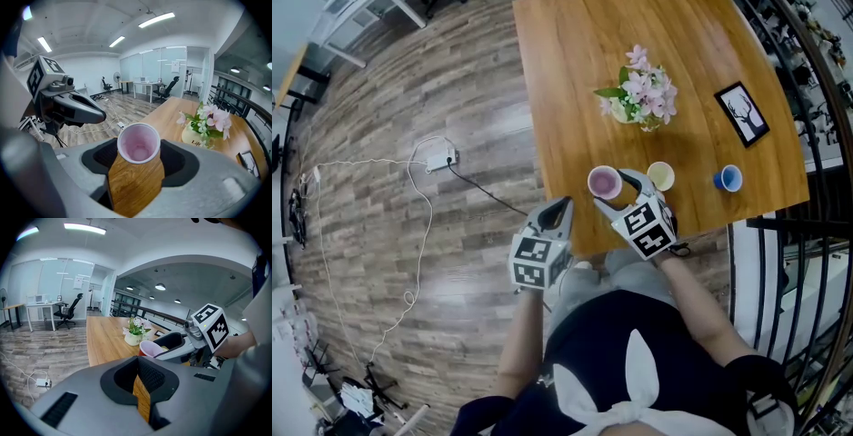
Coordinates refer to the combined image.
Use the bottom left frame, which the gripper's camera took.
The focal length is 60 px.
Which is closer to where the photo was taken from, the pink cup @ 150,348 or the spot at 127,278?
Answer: The pink cup @ 150,348, I think.
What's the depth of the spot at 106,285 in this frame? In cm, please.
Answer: I'd estimate 313.3 cm.
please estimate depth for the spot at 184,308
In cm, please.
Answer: It's 452.2 cm away.
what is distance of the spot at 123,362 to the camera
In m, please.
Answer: Maybe 0.079 m.
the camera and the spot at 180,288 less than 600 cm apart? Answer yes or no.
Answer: yes
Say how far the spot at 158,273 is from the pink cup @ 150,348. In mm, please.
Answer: They're about 4457 mm apart.
